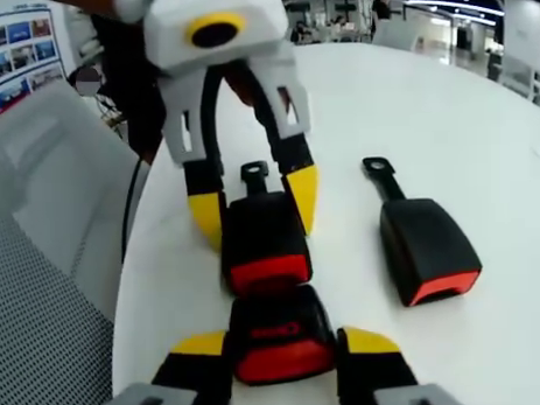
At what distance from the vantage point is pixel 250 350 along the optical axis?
94 mm

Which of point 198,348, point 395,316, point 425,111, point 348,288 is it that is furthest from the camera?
point 425,111

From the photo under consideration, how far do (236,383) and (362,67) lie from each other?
0.804 m

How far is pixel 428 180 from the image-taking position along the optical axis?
8.08 inches

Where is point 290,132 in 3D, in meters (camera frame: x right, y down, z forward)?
(0.013, -0.045, 0.152)

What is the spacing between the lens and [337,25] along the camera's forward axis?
14.434ft

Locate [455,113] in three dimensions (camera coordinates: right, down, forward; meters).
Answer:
(0.333, -0.171, 0.334)

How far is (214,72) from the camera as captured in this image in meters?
0.147

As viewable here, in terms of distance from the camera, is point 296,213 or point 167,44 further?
point 296,213

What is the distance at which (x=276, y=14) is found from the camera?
0.310 feet

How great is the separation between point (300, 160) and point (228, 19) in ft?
0.316

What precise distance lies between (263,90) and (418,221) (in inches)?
5.04

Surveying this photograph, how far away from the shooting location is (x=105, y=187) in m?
0.236

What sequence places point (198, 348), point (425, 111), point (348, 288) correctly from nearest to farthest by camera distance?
1. point (198, 348)
2. point (348, 288)
3. point (425, 111)

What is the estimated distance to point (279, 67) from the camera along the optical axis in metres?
0.139

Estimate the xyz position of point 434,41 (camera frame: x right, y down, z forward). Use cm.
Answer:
(364.0, -377.6, 374.4)

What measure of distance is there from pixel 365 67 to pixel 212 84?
26.87 inches

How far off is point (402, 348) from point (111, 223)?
0.915ft

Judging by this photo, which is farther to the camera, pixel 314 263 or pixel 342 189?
pixel 342 189

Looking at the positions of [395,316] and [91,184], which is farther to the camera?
[91,184]

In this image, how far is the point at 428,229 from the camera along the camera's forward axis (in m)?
0.128

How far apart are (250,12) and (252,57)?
4.8cm

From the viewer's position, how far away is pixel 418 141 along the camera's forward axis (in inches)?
10.35
